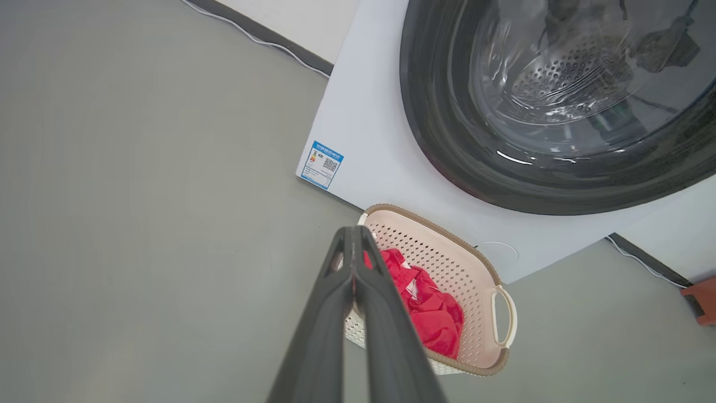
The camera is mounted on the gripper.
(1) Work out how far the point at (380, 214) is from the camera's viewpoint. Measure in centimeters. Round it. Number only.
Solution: 48
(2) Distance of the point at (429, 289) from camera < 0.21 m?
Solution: No
